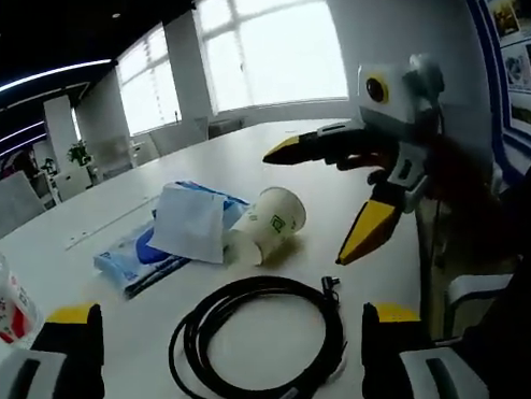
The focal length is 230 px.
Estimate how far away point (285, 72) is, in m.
2.152
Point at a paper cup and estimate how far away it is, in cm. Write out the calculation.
Location: (276, 215)
Edge pixels: (236, 255), (295, 195)
Span in the image = sqrt((295 - 236)^2 + (255 - 195)^2) = 84 px
Physical span: about 10.1 cm
Depth = focal length * physical span / span in the image = 230 * 10.1 / 84 = 27.7 cm
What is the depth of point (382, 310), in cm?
7.9
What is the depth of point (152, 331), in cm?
18.6
